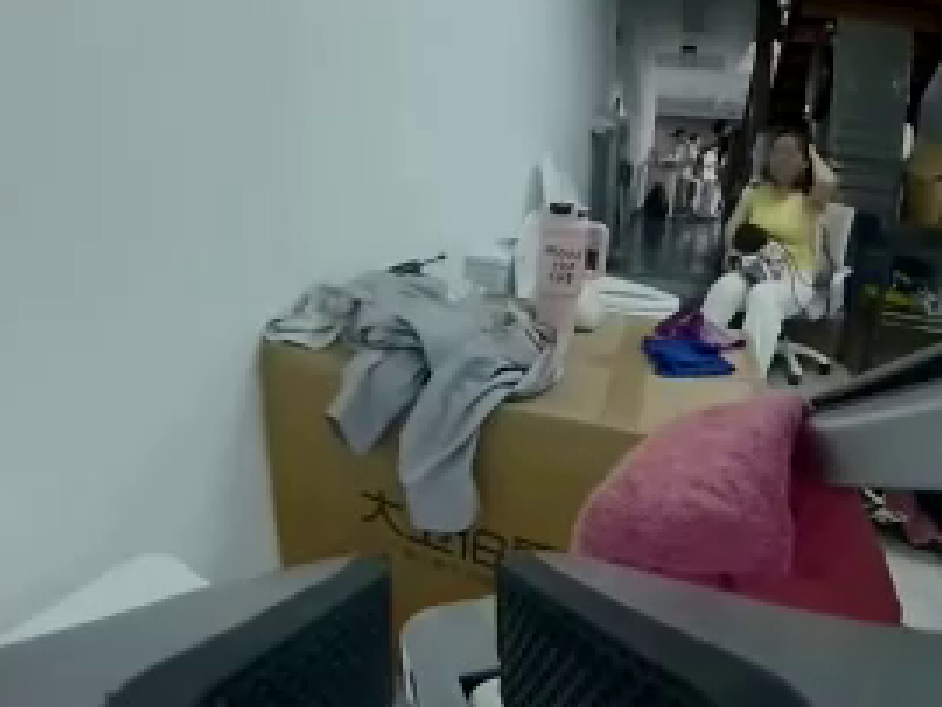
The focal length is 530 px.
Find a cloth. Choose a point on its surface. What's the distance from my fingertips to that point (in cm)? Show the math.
Where the fingertips would meet: at (495, 544), depth ≈ 11.0 cm
Cloth: at (439, 362), depth ≈ 68.4 cm
Ahead = object depth − fingertip depth = 68.4 − 11.0 = 57.4 cm
Right of the fingertips ≈ -3.3 cm
Down from the fingertips ≈ 2.7 cm
Distance = √(ahead² + right² + down²) = √(57.4² + (-3.3)² + 2.7²) = 57.6 cm
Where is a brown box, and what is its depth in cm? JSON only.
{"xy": [548, 449], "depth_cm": 64.1}
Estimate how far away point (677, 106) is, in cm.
389.5
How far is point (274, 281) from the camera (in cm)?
81.5
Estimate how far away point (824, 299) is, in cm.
219.0
